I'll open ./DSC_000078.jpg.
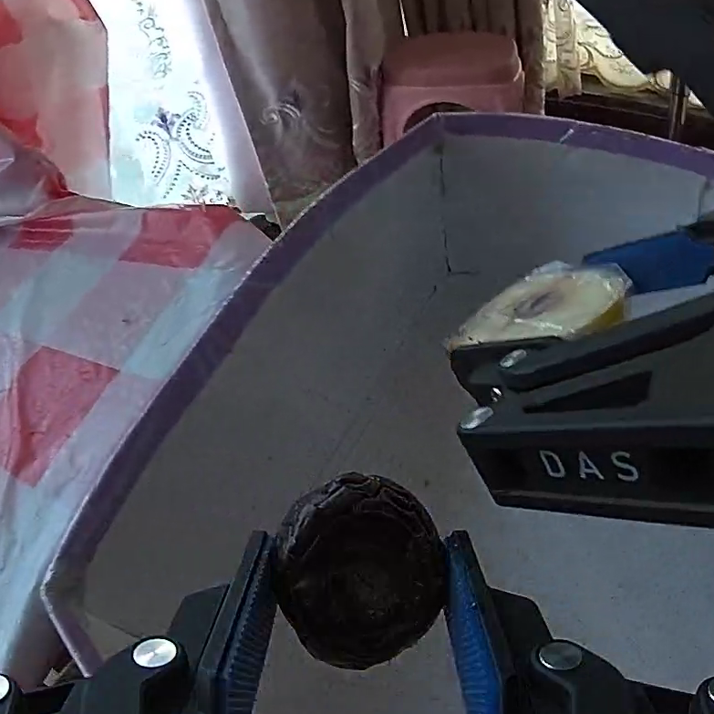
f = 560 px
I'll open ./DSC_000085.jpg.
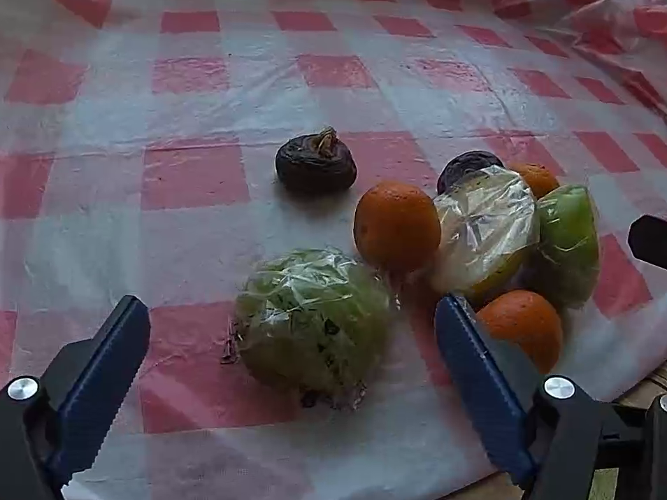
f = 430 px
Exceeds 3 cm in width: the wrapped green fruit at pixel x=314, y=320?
Yep.
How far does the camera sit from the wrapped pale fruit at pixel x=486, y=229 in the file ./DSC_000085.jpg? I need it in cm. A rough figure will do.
The wrapped pale fruit at pixel x=486, y=229 in the file ./DSC_000085.jpg sits about 17 cm away.
